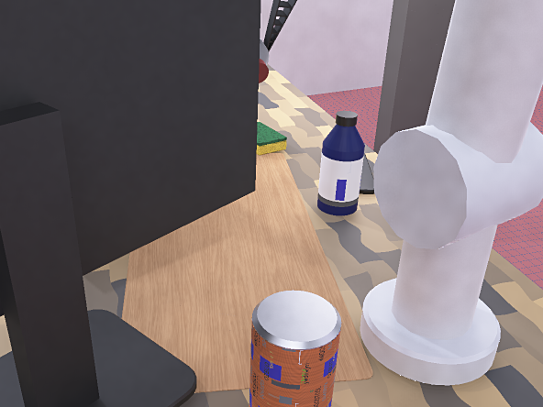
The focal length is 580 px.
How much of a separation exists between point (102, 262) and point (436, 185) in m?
0.292

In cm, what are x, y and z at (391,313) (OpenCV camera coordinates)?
(12.5, 11.4, 60.4)

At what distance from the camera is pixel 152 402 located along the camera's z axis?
51.6cm

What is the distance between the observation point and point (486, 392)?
0.558 metres

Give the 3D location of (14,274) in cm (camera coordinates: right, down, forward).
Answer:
(-18.1, 5.0, 40.6)

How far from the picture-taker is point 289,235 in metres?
0.800

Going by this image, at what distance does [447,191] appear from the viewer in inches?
18.64

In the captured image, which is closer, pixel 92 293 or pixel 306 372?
pixel 306 372

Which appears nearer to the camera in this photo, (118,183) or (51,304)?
(51,304)

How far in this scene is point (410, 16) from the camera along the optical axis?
1.731m

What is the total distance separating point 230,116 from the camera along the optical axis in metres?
0.571

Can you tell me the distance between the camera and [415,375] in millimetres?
560

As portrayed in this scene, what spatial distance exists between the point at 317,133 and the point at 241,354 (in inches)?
25.37

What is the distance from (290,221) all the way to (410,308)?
0.971ft

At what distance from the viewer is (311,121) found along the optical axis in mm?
1210

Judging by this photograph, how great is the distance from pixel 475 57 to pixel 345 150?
0.371m

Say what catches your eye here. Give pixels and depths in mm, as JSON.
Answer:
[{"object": "can", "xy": [293, 358], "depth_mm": 451}, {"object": "bottle", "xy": [341, 167], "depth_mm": 819}]

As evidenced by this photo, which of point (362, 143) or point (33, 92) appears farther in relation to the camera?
point (362, 143)
